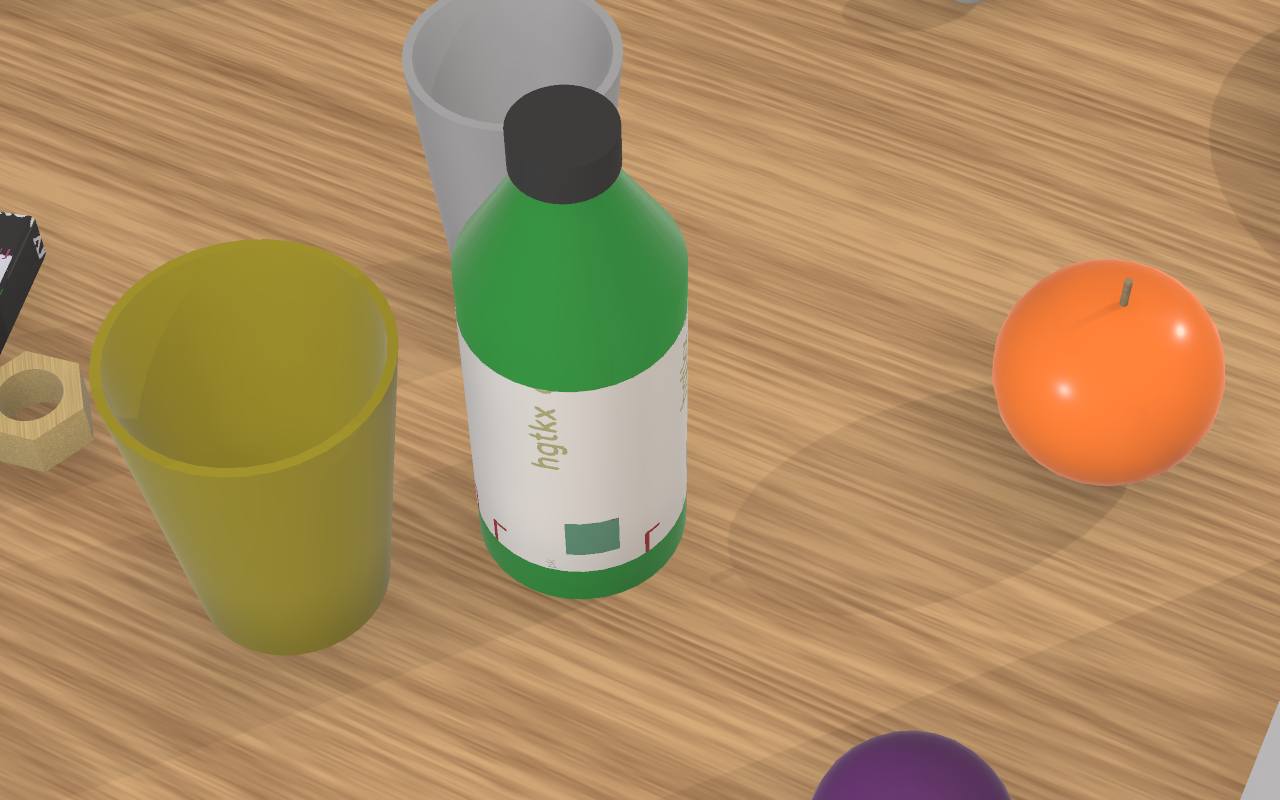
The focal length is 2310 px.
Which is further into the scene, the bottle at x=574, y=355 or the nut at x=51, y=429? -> The nut is the farther one.
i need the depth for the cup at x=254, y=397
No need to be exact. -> It's 69 cm away.
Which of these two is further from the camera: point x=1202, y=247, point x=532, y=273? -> Point x=1202, y=247 lies farther out.
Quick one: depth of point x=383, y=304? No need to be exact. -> 63 cm.
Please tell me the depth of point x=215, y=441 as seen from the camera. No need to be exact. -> It's roughly 69 cm from the lens.
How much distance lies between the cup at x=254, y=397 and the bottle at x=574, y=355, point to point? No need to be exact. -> ~13 cm
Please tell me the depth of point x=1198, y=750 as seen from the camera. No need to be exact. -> Depth: 66 cm.
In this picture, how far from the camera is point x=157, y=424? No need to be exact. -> Approximately 66 cm.
